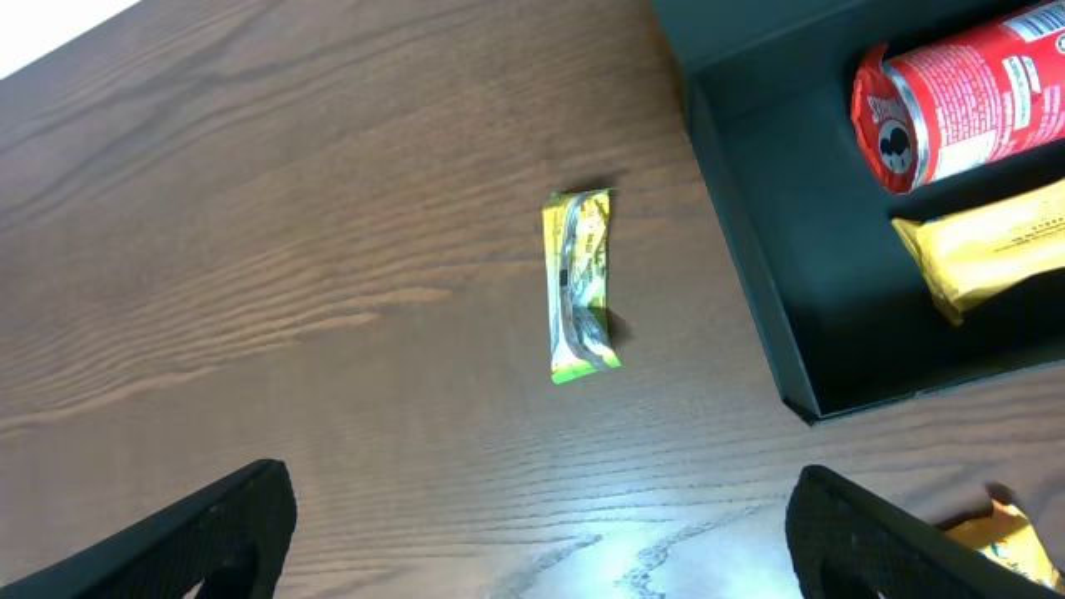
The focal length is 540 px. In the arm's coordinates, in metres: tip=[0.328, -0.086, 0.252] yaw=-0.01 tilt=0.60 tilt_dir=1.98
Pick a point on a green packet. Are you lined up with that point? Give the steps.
Green packet: pixel (574, 210)
Going straight down, the gripper lands at: (644, 385)
Gap right in the picture ≈ -0.038 m
Gap up in the picture ≈ 0.107 m
Picture right, in the arm's axes = (cos(yaw), sin(yaw)) = (cos(-0.01), sin(-0.01)) = (1.000, -0.010)
Picture up, in the arm's axes = (-sin(yaw), cos(yaw)) = (0.010, 1.000)
Move = gap right × picture right + gap up × picture up = -0.038 × (1.000, -0.010) + 0.107 × (0.010, 1.000) = (-0.037, 0.107) m
Goal = tip + move = (0.328, -0.086) + (-0.037, 0.107) = (0.291, 0.021) m
Length of the move = √((-0.037)² + 0.107²) = 0.113 m
Lined up (within 0.02 m)? 0.113 ≥ 0.02, so no
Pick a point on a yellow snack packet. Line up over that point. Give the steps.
Yellow snack packet: pixel (989, 247)
Going straight down, the gripper lands at: (644, 385)
Gap right in the picture ≈ 0.174 m
Gap up in the picture ≈ 0.076 m
Picture right, in the arm's axes = (cos(yaw), sin(yaw)) = (cos(-0.01), sin(-0.01)) = (1.000, -0.010)
Picture up, in the arm's axes = (-sin(yaw), cos(yaw)) = (0.010, 1.000)
Move = gap right × picture right + gap up × picture up = 0.174 × (1.000, -0.010) + 0.076 × (0.010, 1.000) = (0.175, 0.074) m
Goal = tip + move = (0.328, -0.086) + (0.175, 0.074) = (0.503, -0.012) m
Length of the move = √(0.175² + 0.074²) = 0.190 m
Lined up to begin with (within 0.02 m)? 0.190 ≥ 0.02, so no
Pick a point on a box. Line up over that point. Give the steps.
Box: pixel (867, 350)
Going straight down, the gripper lands at: (644, 385)
Gap right in the picture ≈ 0.127 m
Gap up in the picture ≈ 0.023 m
Picture right, in the arm's axes = (cos(yaw), sin(yaw)) = (cos(-0.01), sin(-0.01)) = (1.000, -0.010)
Picture up, in the arm's axes = (-sin(yaw), cos(yaw)) = (0.010, 1.000)
Move = gap right × picture right + gap up × picture up = 0.127 × (1.000, -0.010) + 0.023 × (0.010, 1.000) = (0.127, 0.022) m
Goal = tip + move = (0.328, -0.086) + (0.127, 0.022) = (0.455, -0.064) m
Length of the move = √(0.127² + 0.022²) = 0.129 m
Lined up to begin with (within 0.02 m)? 0.129 ≥ 0.02, so no
